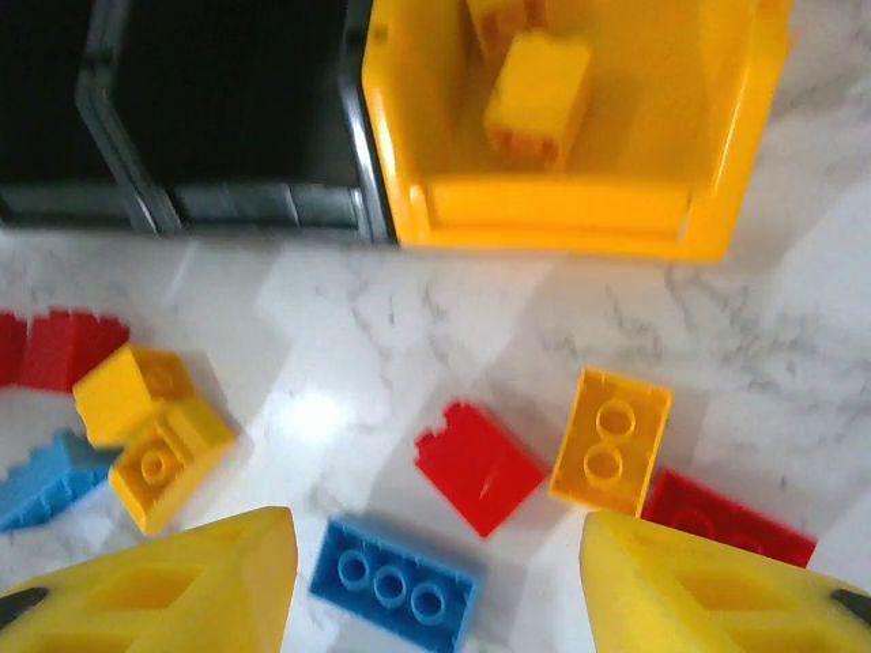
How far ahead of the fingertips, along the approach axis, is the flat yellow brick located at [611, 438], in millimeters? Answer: Roughly 86mm.
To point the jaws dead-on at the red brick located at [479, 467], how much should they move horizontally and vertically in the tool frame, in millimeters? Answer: Go 14mm right and 53mm down.
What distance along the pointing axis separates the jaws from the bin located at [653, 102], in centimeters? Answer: 17cm in the pointing direction.
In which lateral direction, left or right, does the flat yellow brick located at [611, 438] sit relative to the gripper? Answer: Right, as far as I can tell.
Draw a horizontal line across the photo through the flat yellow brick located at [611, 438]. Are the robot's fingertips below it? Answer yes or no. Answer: Yes.
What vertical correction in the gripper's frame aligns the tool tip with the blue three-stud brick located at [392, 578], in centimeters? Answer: Move the gripper 10cm down.
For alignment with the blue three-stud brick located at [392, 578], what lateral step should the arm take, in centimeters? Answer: Best guess: 2cm left.
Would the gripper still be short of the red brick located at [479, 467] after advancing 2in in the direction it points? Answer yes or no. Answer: yes
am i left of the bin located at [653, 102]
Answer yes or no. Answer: yes
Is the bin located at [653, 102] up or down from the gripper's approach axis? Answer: It's up in the gripper's frame.
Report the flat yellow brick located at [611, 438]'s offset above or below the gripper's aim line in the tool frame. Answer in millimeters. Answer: It's 41mm down.
